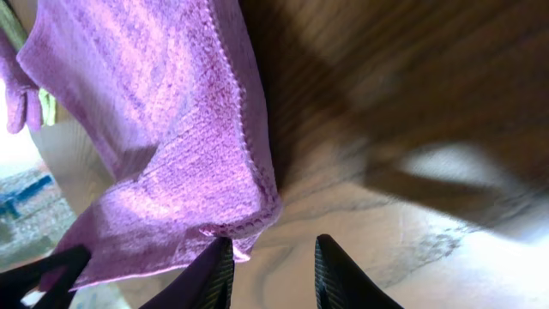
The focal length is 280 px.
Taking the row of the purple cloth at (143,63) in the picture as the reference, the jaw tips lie below it.
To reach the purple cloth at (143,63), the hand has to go left.
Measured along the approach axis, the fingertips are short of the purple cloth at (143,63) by 11.3 cm.
